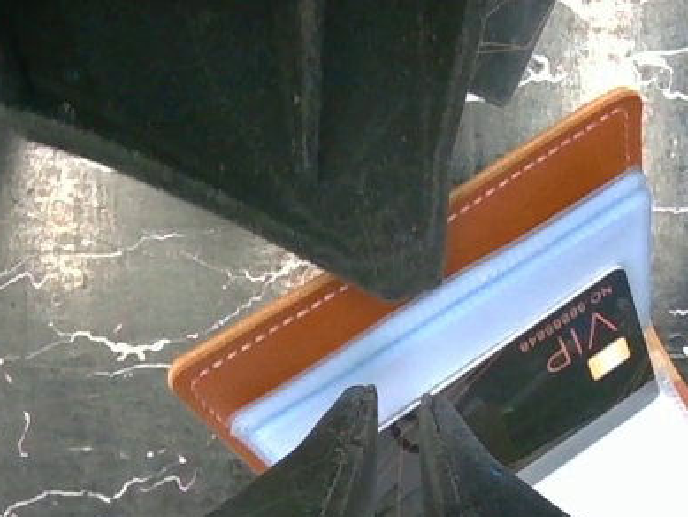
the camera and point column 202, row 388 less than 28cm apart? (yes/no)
yes
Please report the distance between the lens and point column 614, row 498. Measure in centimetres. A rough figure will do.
20cm
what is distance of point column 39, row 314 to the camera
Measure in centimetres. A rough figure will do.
22cm
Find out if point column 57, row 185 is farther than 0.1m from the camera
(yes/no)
yes
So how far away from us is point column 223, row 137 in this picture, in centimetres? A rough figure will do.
10cm
